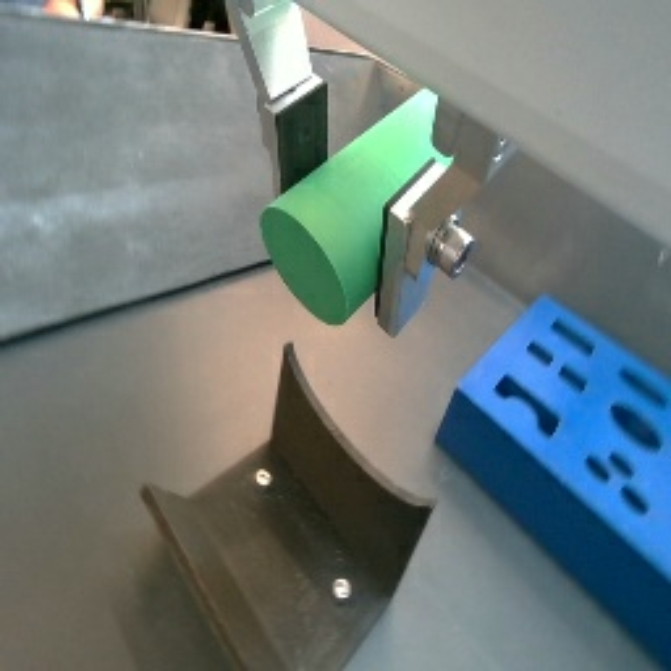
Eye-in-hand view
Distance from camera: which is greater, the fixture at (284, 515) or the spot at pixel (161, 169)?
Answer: the spot at pixel (161, 169)
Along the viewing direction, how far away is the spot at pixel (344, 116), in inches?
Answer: 23.6 inches
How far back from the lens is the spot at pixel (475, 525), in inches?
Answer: 12.3 inches
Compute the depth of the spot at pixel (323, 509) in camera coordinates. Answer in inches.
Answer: 11.1 inches
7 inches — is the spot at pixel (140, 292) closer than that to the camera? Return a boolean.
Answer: false
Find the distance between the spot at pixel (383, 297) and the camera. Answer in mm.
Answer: 131 millimetres
